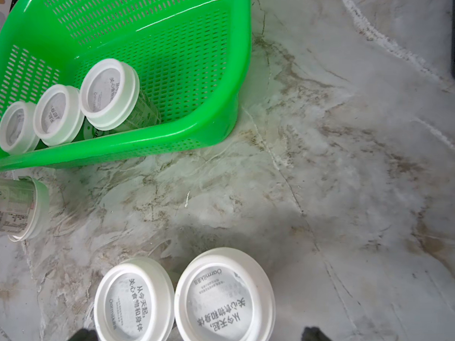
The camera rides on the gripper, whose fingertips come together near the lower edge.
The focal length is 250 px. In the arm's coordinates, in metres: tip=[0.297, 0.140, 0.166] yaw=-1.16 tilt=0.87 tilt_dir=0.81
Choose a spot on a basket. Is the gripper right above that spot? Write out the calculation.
Basket: pixel (171, 23)
Where the gripper would land: (251, 319)
Error right in the image ≈ -0.110 m
Error up in the image ≈ 0.352 m
Image right, in the arm's axes = (cos(yaw), sin(yaw)) = (cos(-1.16), sin(-1.16)) = (0.399, -0.917)
Image up, in the arm's axes = (-sin(yaw), cos(yaw)) = (0.917, 0.399)
Move = error right * image right + error up * image up = -0.110 * (0.399, -0.917) + 0.352 * (0.917, 0.399) = (0.279, 0.241) m
Goal = tip + move = (0.297, 0.140) + (0.279, 0.241) = (0.576, 0.381) m
Distance to move = sqrt(0.279^2 + 0.241^2) = 0.369 m
Lined up (within 0.02 m)? 0.369 >= 0.02, so no
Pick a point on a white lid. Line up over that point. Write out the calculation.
White lid: pixel (223, 293)
Where the gripper would land: (251, 319)
Error right in the image ≈ -0.021 m
Error up in the image ≈ 0.015 m
Image right, in the arm's axes = (cos(yaw), sin(yaw)) = (cos(-1.16), sin(-1.16)) = (0.399, -0.917)
Image up, in the arm's axes = (-sin(yaw), cos(yaw)) = (0.917, 0.399)
Move = error right * image right + error up * image up = -0.021 * (0.399, -0.917) + 0.015 * (0.917, 0.399) = (0.005, 0.025) m
Goal = tip + move = (0.297, 0.140) + (0.005, 0.025) = (0.302, 0.165) m
Distance to move = sqrt(0.005^2 + 0.025^2) = 0.025 m
Lined up to begin with (within 0.02 m)? 0.025 >= 0.02, so no
